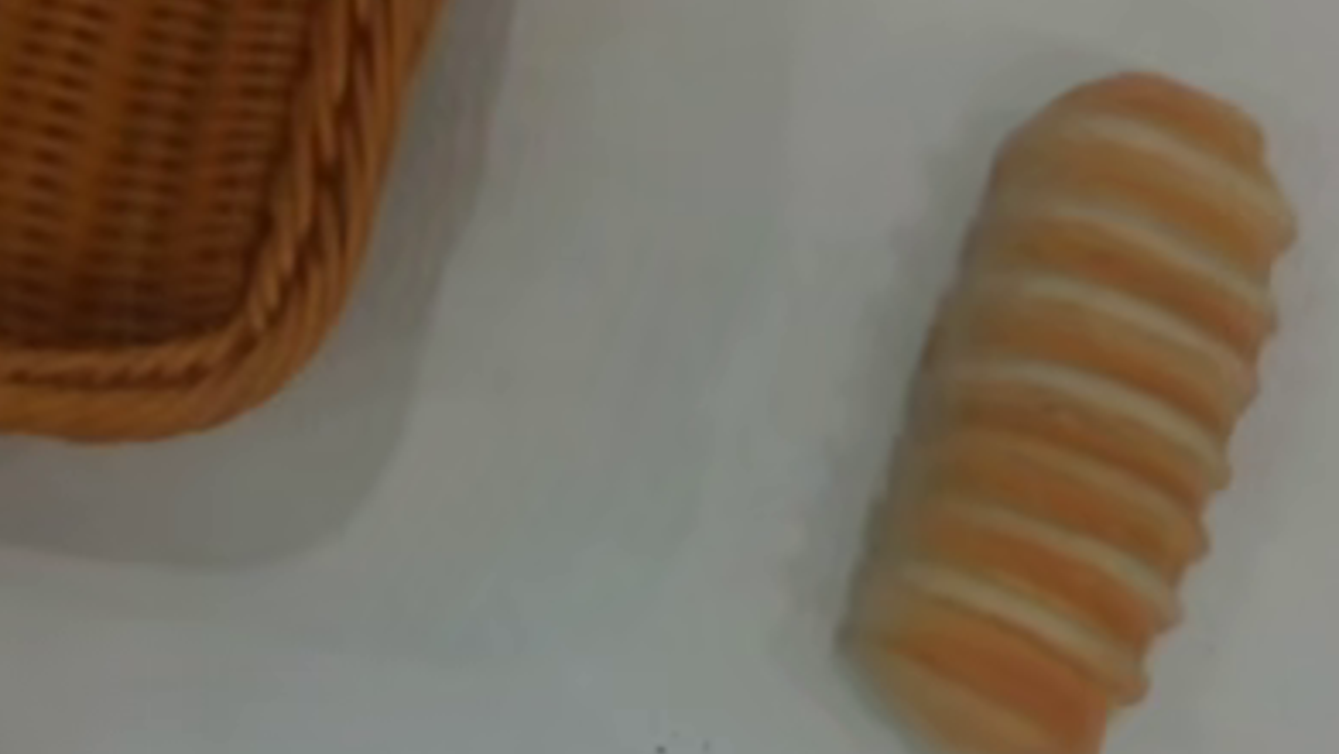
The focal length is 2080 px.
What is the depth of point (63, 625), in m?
0.424
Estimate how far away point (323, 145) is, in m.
0.353
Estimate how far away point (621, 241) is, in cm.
44.7
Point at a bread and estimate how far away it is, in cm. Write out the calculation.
Location: (1070, 433)
Edge pixels: (917, 377), (1228, 473)
Size in the image = √((1228 - 917)² + (473 - 377)²) = 325 px
Physical size ≈ 6.2 cm
Depth = focal length × physical size / size in the image = 2080 × 6.2 / 325 = 39.7 cm
